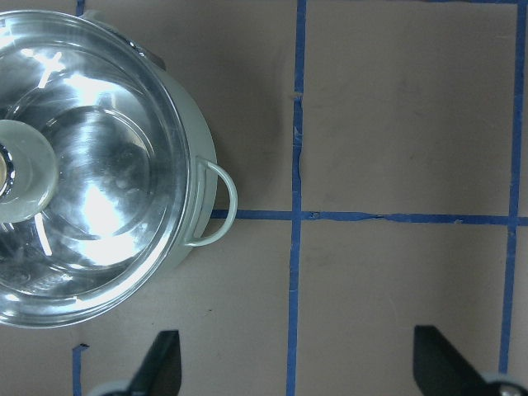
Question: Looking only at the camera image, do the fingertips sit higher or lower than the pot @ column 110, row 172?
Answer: lower

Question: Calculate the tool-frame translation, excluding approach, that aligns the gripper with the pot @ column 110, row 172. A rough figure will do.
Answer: 161 millimeters left and 63 millimeters up

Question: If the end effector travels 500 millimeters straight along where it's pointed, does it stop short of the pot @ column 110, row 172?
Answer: no

